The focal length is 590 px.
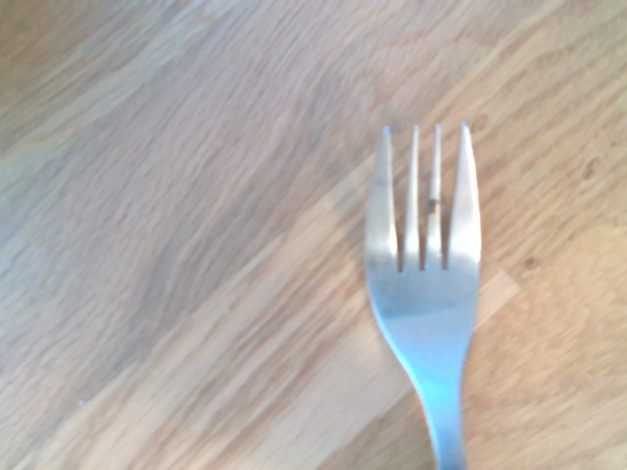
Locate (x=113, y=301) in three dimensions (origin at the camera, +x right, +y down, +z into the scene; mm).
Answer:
(-48, 17, 141)

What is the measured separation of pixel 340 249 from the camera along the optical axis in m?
0.14

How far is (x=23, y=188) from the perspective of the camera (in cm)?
14.2

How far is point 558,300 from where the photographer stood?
14.5 cm

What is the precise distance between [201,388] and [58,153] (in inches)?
2.58

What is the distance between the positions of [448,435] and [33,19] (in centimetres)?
14.1

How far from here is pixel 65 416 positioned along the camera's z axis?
5.47 inches

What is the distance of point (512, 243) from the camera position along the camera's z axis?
0.477 ft

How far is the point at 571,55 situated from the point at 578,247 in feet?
0.16

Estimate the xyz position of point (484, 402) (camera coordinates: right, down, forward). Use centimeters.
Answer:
(4.0, 4.1, 14.2)

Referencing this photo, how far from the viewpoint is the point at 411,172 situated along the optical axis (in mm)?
146

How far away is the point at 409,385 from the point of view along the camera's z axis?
0.469 ft

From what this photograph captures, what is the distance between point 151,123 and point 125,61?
0.02 m

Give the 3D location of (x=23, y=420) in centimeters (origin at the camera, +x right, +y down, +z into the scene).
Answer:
(-6.7, 4.4, 13.8)

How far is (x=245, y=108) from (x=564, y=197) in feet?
0.27

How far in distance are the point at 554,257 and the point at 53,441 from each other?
4.96 inches

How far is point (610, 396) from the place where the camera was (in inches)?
5.66

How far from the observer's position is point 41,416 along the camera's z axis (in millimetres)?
139
